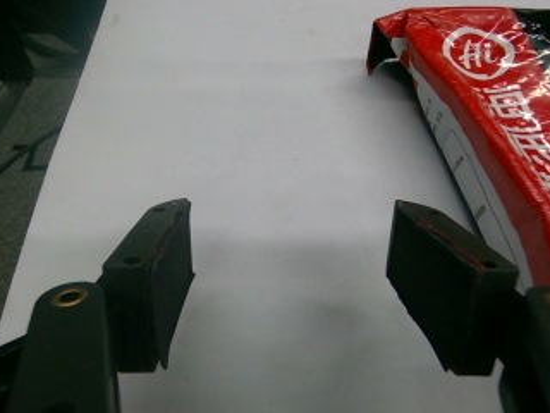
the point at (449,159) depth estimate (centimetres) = 14.6
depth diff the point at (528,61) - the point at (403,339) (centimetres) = 3.5
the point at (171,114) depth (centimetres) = 16.4
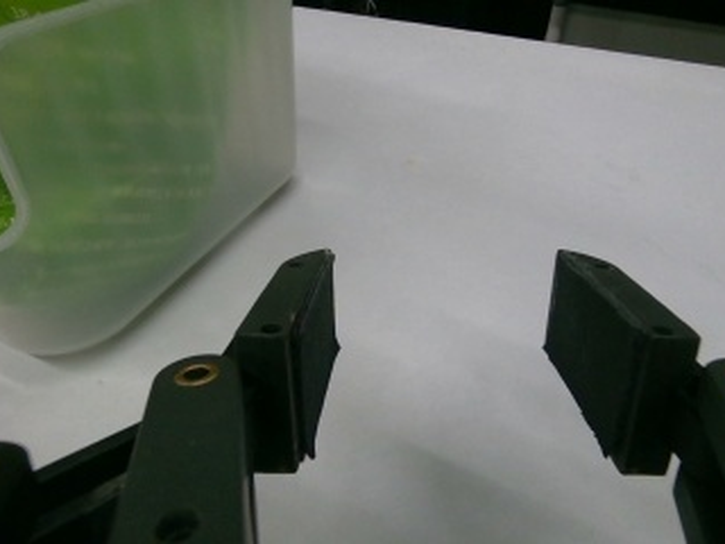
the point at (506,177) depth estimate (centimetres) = 22.3
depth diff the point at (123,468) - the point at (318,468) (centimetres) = -5.7
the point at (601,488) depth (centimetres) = 11.9
